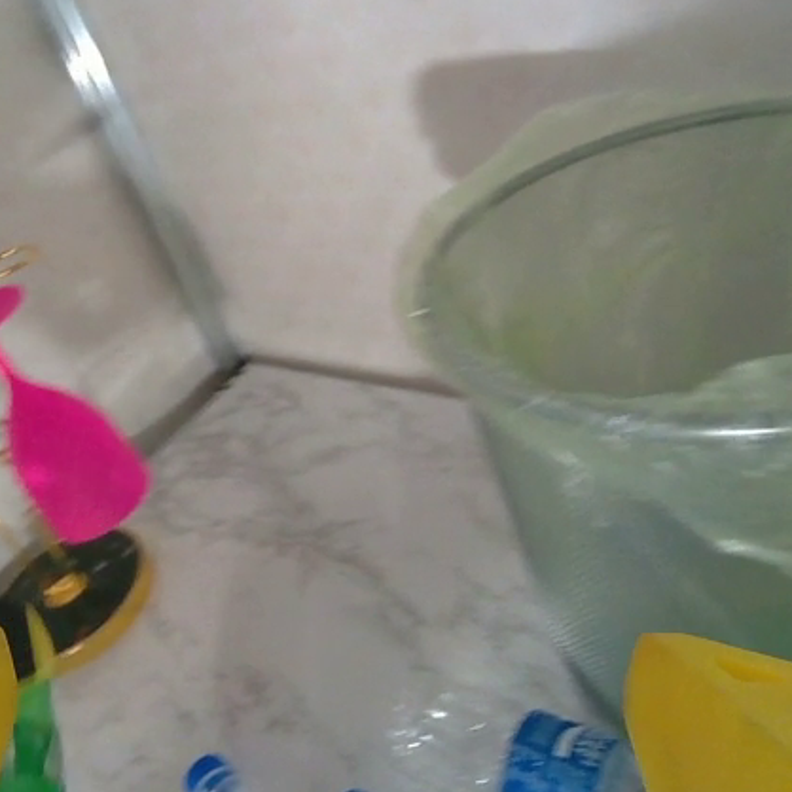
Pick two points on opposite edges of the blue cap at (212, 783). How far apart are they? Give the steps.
Physical size ≈ 3.3 cm
Edge pixels: (184, 783), (237, 783)
Apparent size = 237 - 184 = 53 px
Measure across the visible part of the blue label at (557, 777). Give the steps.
Physical size ≈ 4.5 cm
Edge pixels: (507, 762), (600, 790)
Apparent size = √((600 - 507)² + (790 - 762)²) = 97 px
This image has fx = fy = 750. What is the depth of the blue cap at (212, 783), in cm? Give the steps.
Depth = focal length × physical size / apparent size = 750 × 3.3 / 53 = 46.7 cm
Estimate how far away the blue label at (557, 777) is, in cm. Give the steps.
Depth = focal length × physical size / apparent size = 750 × 4.5 / 97 = 34.8 cm
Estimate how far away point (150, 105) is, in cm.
77.4
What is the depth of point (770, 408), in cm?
21.4
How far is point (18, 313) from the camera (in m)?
0.772
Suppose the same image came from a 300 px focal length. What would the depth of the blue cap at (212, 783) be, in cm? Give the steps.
Depth = focal length × physical size / apparent size = 300 × 3.3 / 53 = 18.7 cm
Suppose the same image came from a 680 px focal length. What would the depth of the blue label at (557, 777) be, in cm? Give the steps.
Depth = focal length × physical size / apparent size = 680 × 4.5 / 97 = 31.5 cm
